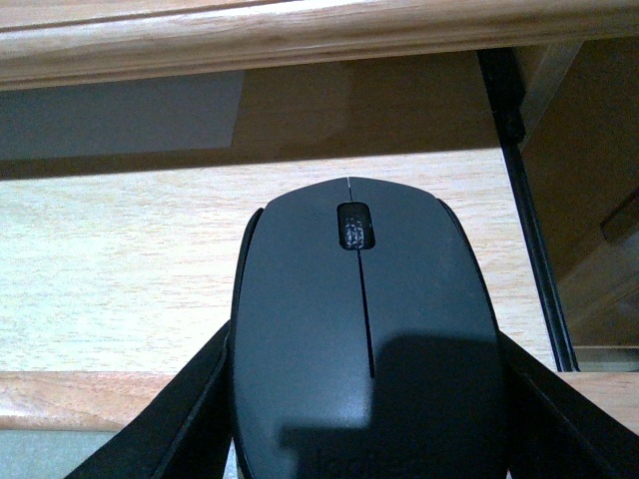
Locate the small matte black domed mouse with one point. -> 364,330
